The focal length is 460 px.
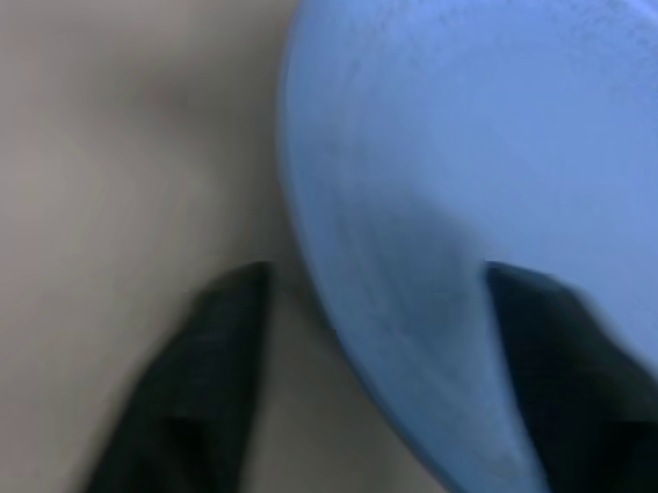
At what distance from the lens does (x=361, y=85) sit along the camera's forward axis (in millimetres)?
118

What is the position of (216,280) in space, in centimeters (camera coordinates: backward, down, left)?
(-9.4, 0.7, 2.3)

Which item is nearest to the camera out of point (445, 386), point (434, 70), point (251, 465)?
point (251, 465)

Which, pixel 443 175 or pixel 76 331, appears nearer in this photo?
pixel 76 331

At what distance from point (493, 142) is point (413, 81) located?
0.097ft

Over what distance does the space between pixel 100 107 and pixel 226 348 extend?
65 millimetres

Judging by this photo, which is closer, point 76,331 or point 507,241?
point 76,331

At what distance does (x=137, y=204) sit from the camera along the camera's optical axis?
0.098m

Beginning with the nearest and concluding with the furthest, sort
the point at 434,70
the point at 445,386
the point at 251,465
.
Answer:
the point at 251,465 < the point at 445,386 < the point at 434,70

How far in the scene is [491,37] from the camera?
14.2cm

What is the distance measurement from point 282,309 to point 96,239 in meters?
0.041

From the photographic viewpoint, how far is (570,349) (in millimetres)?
71

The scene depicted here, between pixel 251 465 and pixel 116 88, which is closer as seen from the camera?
pixel 251 465

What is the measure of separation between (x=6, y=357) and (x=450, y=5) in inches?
5.69

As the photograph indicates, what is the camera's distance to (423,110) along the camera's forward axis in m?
0.124

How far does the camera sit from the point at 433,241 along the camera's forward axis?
4.46 inches

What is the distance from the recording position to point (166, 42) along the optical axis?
10.9cm

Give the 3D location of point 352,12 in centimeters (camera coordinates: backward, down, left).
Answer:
(-12.0, -6.3, -0.6)

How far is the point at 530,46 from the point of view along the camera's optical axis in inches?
5.86

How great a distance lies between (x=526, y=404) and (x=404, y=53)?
0.095 meters

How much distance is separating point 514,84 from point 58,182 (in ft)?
0.428

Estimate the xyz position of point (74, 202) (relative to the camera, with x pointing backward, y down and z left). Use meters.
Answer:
(-0.095, -0.009, 0.053)

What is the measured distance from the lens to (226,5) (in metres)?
0.116
